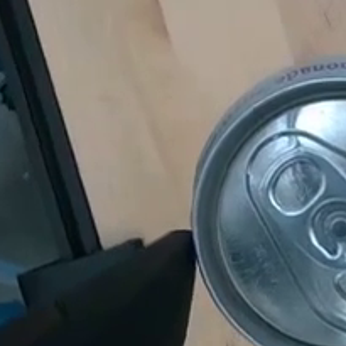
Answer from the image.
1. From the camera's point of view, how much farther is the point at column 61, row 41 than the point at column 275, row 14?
About 4 cm.
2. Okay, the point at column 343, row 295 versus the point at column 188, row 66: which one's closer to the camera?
The point at column 343, row 295.
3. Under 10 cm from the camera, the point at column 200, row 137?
Nope.
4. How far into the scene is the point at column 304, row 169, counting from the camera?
About 10 cm.
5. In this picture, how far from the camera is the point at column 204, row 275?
About 11 cm.
